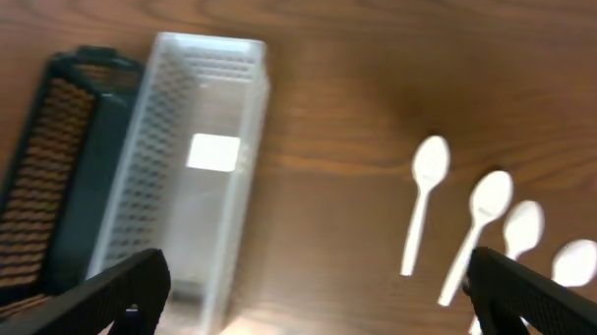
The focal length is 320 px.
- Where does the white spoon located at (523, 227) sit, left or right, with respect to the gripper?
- Right.
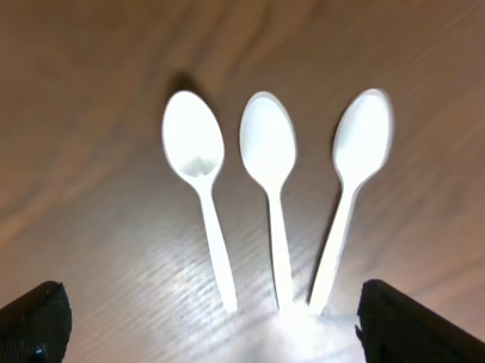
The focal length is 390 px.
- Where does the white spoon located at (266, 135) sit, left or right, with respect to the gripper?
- Right.
